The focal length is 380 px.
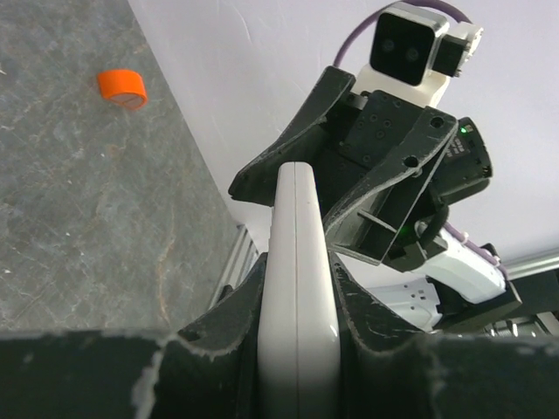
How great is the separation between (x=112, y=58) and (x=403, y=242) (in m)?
0.471

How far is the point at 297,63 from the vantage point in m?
0.696

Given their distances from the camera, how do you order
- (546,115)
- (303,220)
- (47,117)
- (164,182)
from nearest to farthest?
(303,220) → (47,117) → (164,182) → (546,115)

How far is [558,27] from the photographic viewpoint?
61.8cm

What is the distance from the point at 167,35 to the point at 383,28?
560mm

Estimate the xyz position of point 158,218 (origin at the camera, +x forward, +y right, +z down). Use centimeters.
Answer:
(53.4, -16.6, 1.3)

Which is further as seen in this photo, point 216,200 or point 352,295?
point 216,200

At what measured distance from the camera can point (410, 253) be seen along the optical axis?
34.5cm

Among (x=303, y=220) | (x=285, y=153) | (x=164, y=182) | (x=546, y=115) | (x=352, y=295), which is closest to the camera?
(x=352, y=295)

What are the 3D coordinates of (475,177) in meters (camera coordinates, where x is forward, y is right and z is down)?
(0.296, 0.160, -0.026)

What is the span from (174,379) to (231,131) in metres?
0.750

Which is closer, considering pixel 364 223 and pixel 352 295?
pixel 352 295

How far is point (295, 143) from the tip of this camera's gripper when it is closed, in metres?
0.091

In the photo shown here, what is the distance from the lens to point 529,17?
24.30 inches

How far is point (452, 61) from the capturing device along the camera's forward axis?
236mm

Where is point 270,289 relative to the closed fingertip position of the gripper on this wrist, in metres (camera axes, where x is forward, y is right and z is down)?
(-0.061, -0.011, 0.000)

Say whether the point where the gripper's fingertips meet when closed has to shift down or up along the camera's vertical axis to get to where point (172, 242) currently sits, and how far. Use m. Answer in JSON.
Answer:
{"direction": "down", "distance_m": 0.028}

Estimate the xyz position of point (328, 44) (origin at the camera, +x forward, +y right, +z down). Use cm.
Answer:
(67.7, 9.0, -29.9)

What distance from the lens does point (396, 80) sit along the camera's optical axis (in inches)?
10.24

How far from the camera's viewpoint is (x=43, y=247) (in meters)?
0.345

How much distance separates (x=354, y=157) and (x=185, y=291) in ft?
1.239

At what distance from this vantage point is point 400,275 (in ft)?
2.759

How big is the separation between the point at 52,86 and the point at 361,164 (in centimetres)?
35.5

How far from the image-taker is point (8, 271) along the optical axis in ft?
1.015

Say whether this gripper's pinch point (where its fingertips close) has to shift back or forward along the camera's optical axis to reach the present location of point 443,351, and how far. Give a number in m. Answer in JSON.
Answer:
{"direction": "back", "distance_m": 0.117}

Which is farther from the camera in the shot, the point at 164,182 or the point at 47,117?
the point at 164,182

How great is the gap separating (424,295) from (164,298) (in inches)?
14.21
